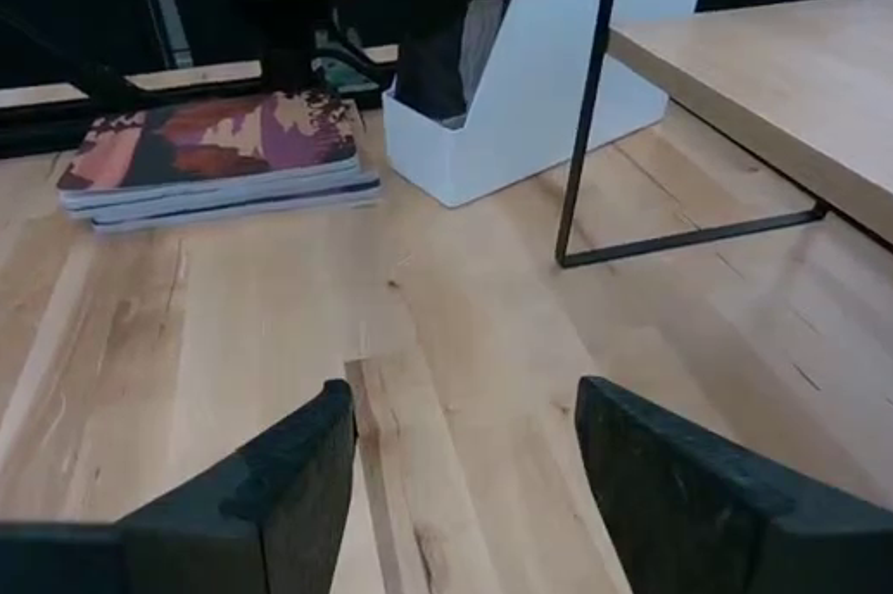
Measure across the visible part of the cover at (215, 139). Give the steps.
Actual span ≈ 21.8 cm
Edges: (76, 154), (351, 125)
Span in the image = √((351 - 76)² + (154 - 125)²) = 277 px
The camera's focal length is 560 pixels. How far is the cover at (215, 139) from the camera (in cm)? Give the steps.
Distance = focal length × actual span / span in the image = 560 × 21.8 / 277 = 44.1 cm
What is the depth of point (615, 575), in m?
0.219
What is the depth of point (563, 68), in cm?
40.2
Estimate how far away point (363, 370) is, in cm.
30.4
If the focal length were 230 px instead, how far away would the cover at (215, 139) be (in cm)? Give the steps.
Distance = focal length × actual span / span in the image = 230 × 21.8 / 277 = 18.1 cm
